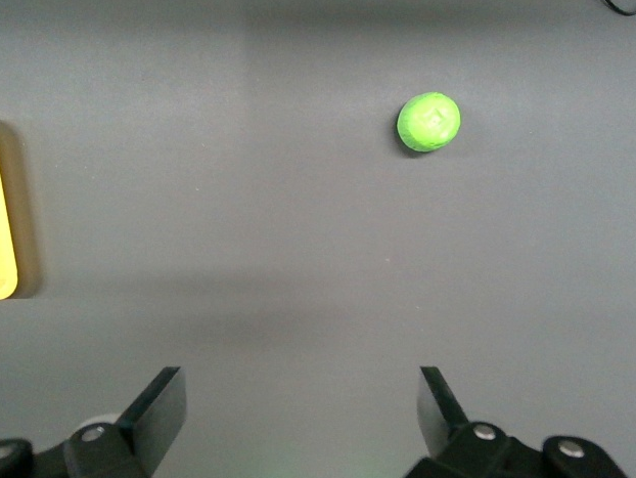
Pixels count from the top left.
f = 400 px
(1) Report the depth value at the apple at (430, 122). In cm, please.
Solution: 46.9 cm.
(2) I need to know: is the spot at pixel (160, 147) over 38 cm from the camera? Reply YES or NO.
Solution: YES.
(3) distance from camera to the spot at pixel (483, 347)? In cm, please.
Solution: 59.2 cm.
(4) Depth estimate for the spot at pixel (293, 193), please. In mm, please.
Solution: 556 mm.
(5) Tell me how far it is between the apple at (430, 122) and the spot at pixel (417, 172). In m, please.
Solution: 0.089 m.
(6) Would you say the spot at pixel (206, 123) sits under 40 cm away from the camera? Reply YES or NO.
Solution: NO.
